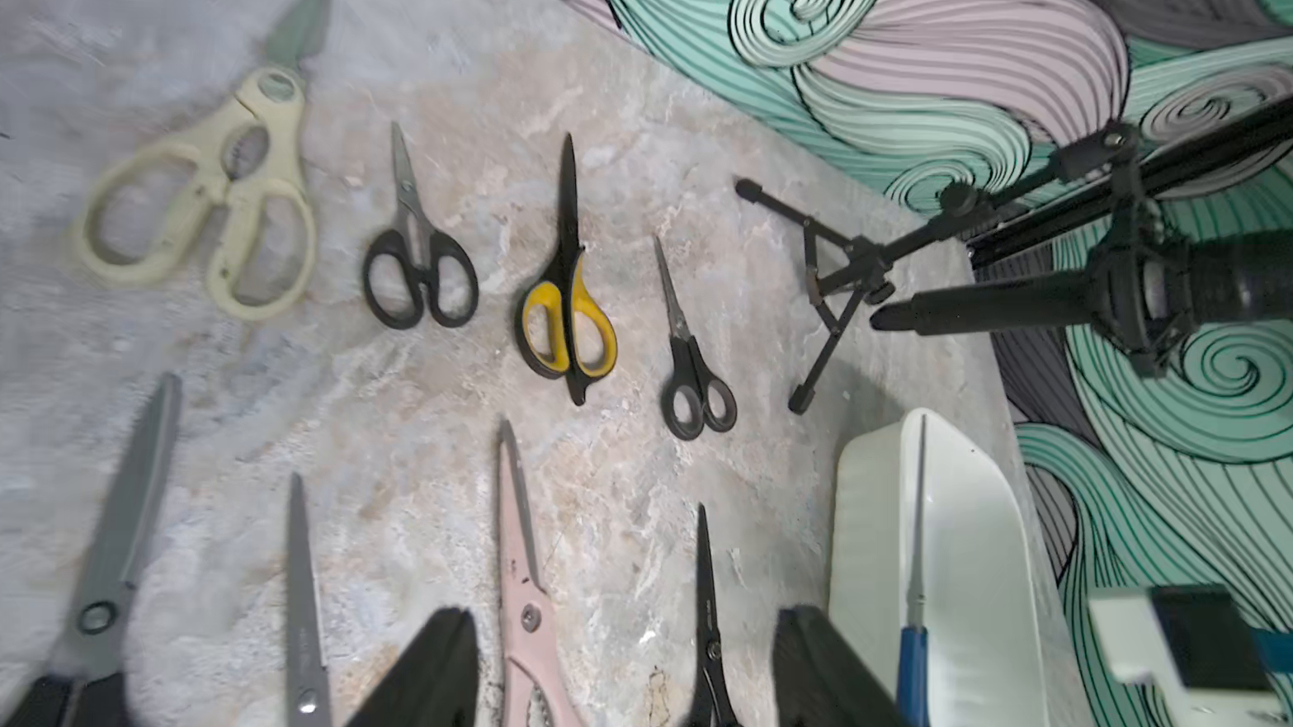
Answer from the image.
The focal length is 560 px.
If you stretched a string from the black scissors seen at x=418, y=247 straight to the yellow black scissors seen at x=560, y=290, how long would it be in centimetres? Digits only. 8.4
